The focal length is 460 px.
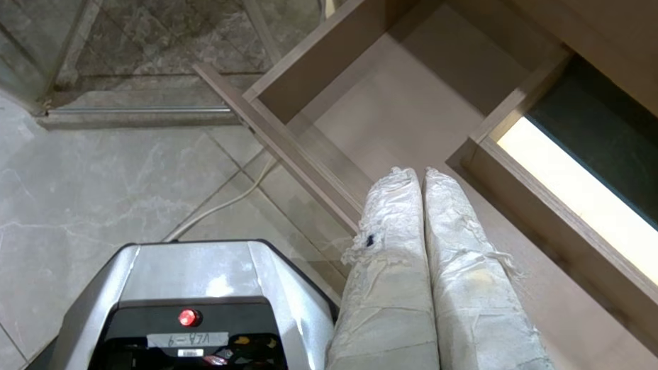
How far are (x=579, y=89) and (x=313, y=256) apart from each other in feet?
2.04

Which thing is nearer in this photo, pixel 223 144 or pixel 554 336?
pixel 554 336

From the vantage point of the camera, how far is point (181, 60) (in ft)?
3.84

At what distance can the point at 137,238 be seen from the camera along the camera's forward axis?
1074 millimetres

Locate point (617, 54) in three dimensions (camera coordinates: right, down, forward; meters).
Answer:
(0.338, -0.154, 0.506)

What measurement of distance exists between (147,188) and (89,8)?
0.52 metres

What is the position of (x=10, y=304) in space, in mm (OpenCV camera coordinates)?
(-694, 265, 1071)

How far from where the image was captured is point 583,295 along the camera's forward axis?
0.64 meters

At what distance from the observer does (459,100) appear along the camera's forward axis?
76.1cm

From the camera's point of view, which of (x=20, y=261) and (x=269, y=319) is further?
(x=20, y=261)

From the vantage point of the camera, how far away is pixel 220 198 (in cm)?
107.1

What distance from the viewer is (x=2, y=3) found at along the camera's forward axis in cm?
128.9

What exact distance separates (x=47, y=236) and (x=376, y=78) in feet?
2.75

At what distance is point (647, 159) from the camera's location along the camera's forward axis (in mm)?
736

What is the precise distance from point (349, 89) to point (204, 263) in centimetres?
37.8

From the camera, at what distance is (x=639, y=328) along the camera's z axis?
23.80 inches

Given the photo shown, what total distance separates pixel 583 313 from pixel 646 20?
41.3cm

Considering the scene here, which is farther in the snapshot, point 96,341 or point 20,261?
point 20,261

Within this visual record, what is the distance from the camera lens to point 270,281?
0.74 meters

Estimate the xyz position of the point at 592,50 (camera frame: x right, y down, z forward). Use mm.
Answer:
(326, -167, 539)

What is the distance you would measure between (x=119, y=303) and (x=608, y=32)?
801 millimetres
